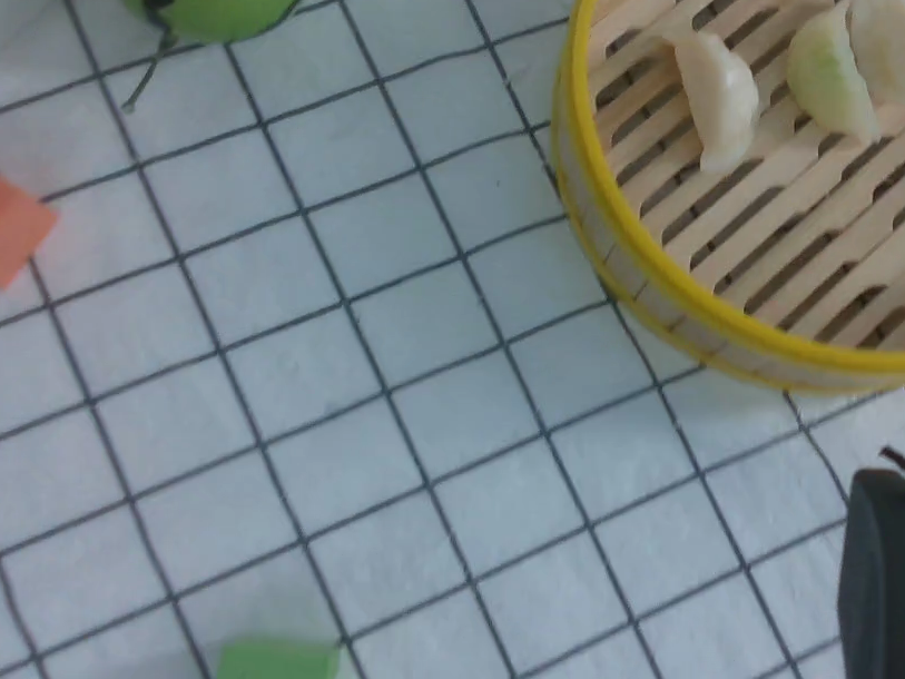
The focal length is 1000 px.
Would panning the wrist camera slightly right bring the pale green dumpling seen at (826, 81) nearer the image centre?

Yes.

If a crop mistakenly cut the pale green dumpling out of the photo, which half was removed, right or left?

Right.

